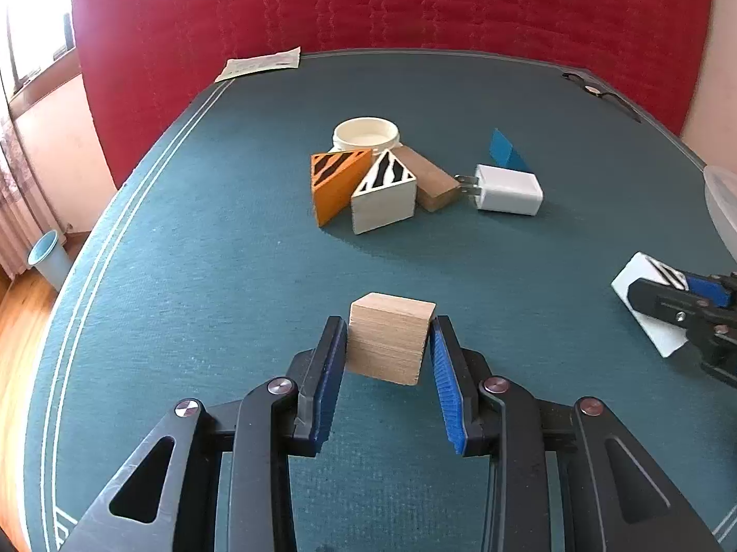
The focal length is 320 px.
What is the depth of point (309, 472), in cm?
10.5
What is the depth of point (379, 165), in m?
0.197
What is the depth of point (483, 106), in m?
0.347
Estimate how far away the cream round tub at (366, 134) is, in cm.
25.3
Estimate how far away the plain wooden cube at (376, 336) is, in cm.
11.9
